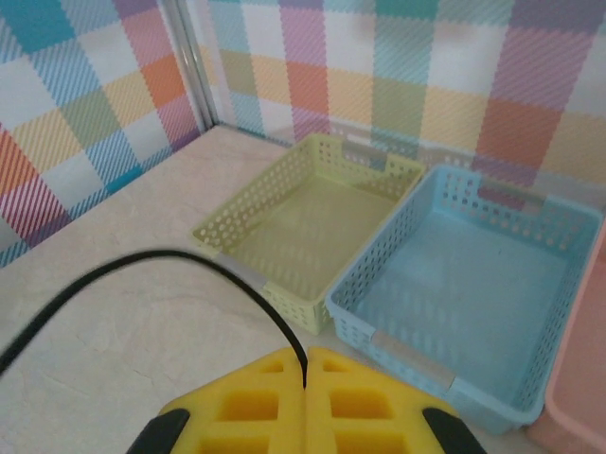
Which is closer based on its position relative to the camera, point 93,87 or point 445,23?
point 445,23

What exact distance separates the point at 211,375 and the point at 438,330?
273 mm

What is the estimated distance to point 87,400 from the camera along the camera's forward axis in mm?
429

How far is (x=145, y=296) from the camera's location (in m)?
0.529

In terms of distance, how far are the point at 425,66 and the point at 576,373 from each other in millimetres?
419

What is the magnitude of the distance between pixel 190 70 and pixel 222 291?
541 millimetres

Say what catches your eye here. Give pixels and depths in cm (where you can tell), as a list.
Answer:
- black cable (142, 255)
- blue basket (379, 331): 35.9 cm
- yellow-green basket (237, 241): 57.0 cm

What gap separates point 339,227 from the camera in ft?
1.895

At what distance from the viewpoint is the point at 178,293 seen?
1.723ft

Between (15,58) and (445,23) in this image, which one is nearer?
(445,23)

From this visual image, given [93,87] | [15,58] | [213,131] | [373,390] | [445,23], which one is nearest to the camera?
[373,390]

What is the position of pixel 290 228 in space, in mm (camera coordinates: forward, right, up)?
(588, -13, 0)

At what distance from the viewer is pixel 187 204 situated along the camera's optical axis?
66.6 centimetres

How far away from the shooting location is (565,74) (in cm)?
43.0

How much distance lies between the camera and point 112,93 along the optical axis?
0.706 metres

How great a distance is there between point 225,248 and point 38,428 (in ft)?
0.993

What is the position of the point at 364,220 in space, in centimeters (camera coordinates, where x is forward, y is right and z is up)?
(58.1, 10.2, 1.2)

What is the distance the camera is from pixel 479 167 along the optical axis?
0.566m
